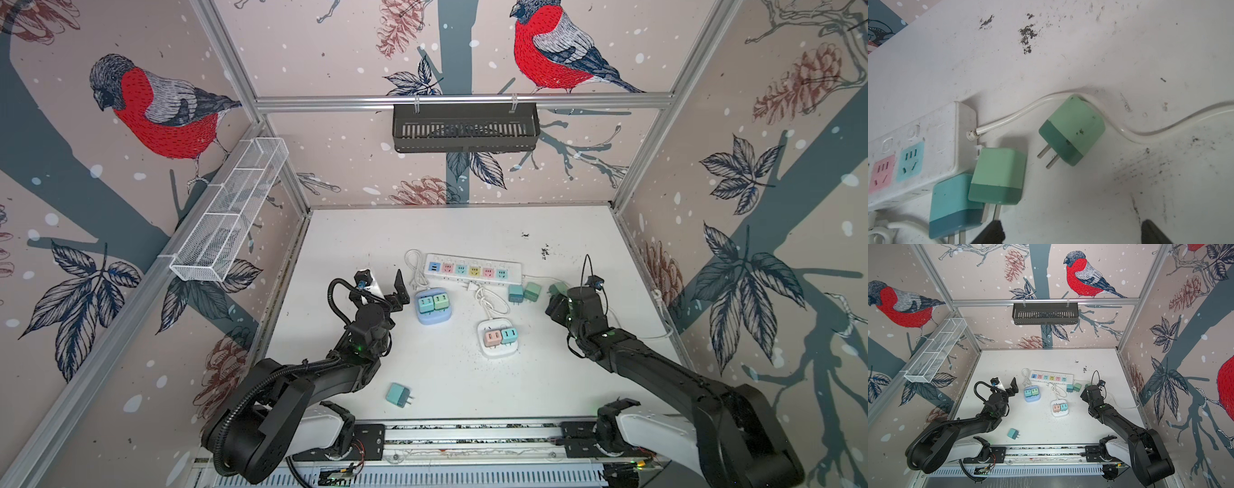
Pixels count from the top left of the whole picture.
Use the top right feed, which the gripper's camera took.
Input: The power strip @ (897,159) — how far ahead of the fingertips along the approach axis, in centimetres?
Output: 10.3 centimetres
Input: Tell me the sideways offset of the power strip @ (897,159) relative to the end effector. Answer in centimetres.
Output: Left: 19.0 centimetres
